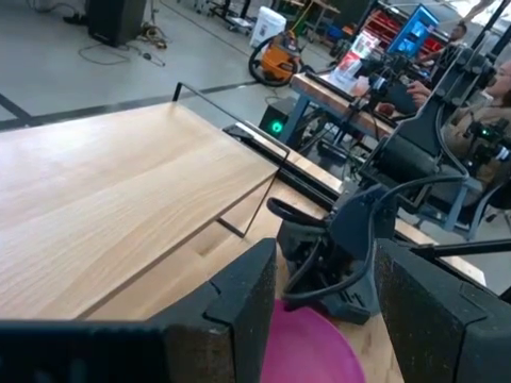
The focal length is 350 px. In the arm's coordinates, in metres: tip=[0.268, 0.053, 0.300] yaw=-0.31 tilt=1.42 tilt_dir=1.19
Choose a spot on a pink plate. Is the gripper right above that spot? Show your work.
Pink plate: pixel (311, 356)
Going straight down, the gripper lands: below the picture
Gap right in the picture ~ 0.157 m
Gap up in the picture ~ 0.213 m
Picture right, in the arm's axes = (cos(yaw), sin(yaw)) = (cos(-0.31), sin(-0.31)) = (0.952, -0.305)
Picture up, in the arm's axes = (-sin(yaw), cos(yaw)) = (0.305, 0.952)
Move = gap right * picture right + gap up * picture up = 0.157 * (0.952, -0.305) + 0.213 * (0.305, 0.952) = (0.214, 0.155) m
Target = tip + move = (0.268, 0.053) + (0.214, 0.155) = (0.482, 0.208) m
Distance to move = sqrt(0.214**2 + 0.155**2) = 0.264 m
Lined up (within 0.02 m)? 0.264 >= 0.02, so no
